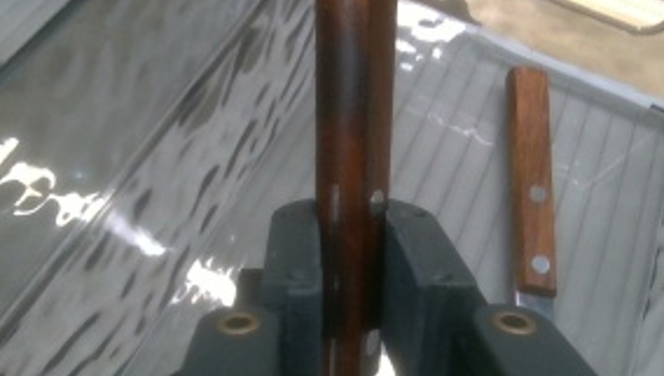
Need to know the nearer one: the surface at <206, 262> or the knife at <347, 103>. knife at <347, 103>
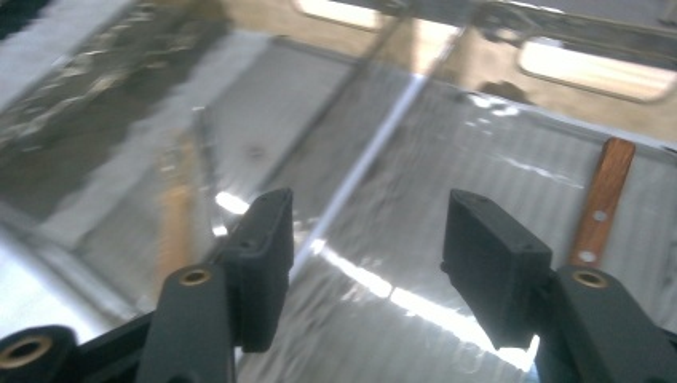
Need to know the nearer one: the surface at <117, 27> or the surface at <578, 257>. surface at <578, 257>
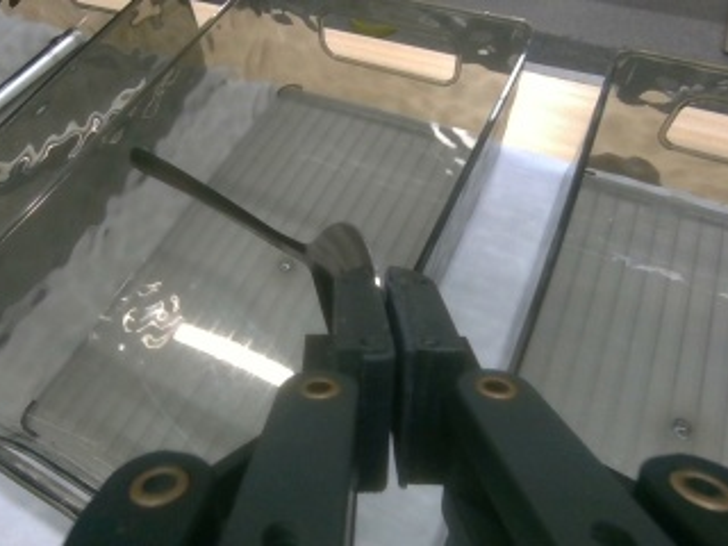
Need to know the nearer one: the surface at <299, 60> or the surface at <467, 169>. surface at <467, 169>
